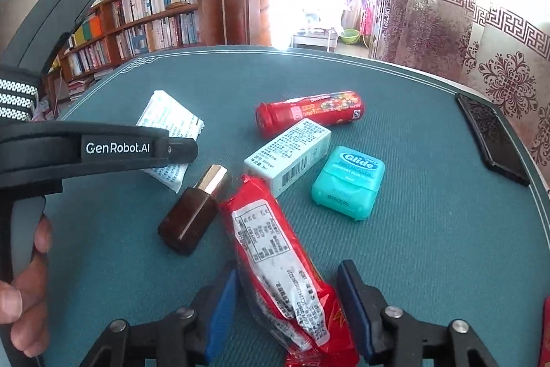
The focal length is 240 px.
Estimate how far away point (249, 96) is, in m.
0.238
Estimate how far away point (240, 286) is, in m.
0.118
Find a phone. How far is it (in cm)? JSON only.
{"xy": [479, 118], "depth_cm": 22.7}
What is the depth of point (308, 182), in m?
0.166
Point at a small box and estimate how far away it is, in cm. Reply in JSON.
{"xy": [283, 160], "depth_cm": 14.5}
